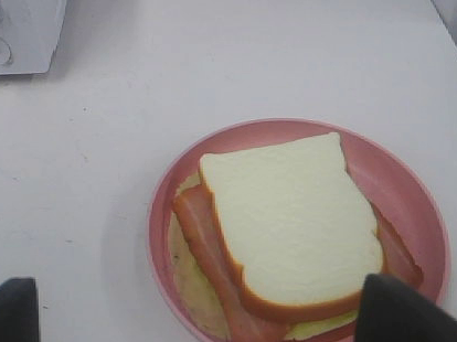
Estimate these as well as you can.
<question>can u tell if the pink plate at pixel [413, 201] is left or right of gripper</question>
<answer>right</answer>
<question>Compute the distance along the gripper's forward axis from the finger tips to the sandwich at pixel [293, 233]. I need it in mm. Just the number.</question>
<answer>217</answer>
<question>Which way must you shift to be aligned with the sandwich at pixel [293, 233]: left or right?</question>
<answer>right</answer>
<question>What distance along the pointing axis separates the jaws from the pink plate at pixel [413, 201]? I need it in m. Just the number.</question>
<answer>0.266</answer>
